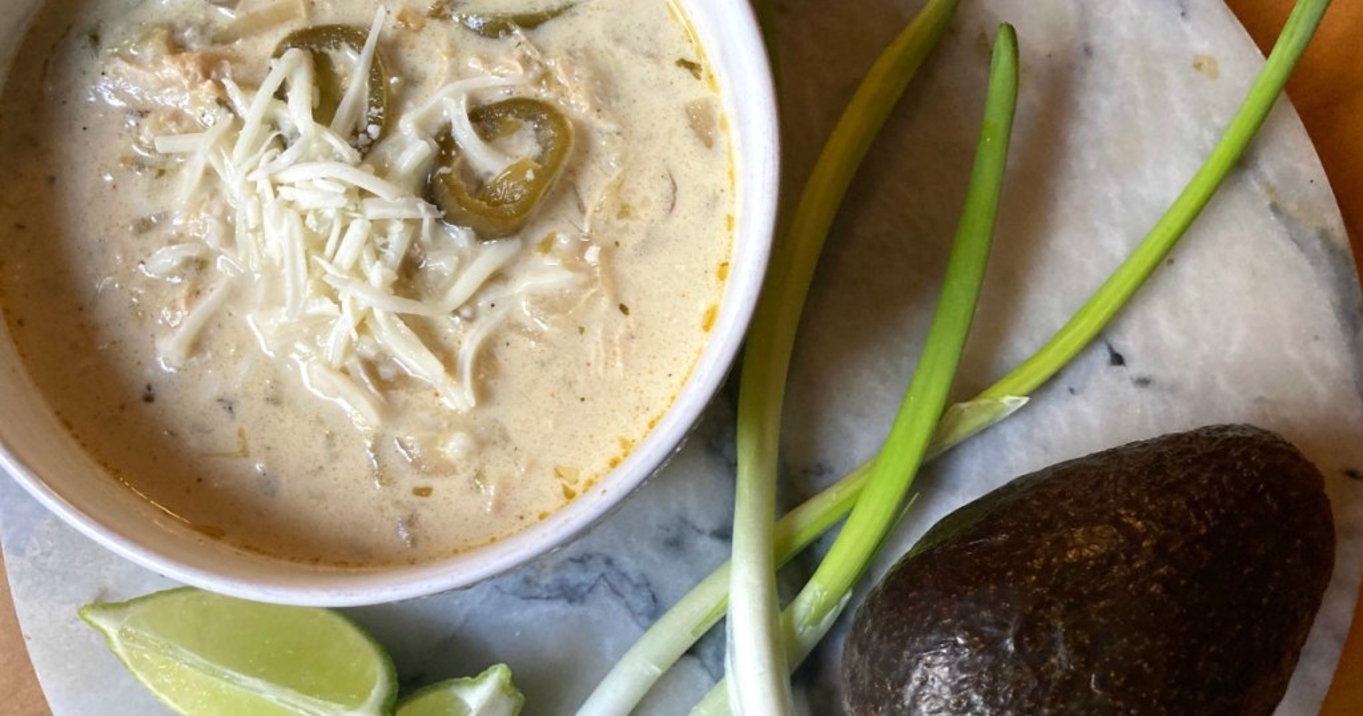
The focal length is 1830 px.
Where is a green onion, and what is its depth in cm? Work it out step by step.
Position in the image: (916, 401)
Edges: (770, 712), (1014, 36)
Size in the image = √((1014 − 770)² + (712 − 36)²) = 719 px
Actual size ≈ 14.3 cm
Depth = focal length × actual size ÷ size in the image = 1830 × 14.3 ÷ 719 = 36.4 cm
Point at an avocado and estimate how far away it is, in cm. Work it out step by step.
Position in the image: (1109, 590)
Edges: (843, 659), (1333, 529)
Size in the image = √((1333 − 843)² + (659 − 529)²) = 507 px
Actual size ≈ 9.3 cm
Depth = focal length × actual size ÷ size in the image = 1830 × 9.3 ÷ 507 = 33.6 cm
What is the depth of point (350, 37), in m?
0.35
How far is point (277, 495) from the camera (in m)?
0.34
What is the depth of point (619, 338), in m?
0.34
